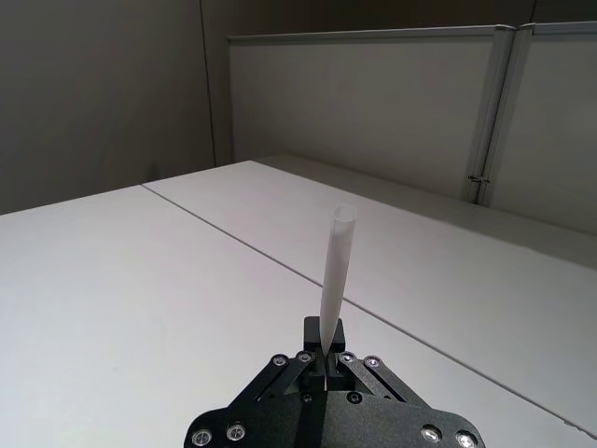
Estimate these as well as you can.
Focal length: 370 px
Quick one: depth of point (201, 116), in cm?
164.9
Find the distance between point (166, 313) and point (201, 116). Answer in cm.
135.0
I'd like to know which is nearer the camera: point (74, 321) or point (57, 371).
point (57, 371)
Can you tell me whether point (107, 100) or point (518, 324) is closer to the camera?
point (518, 324)
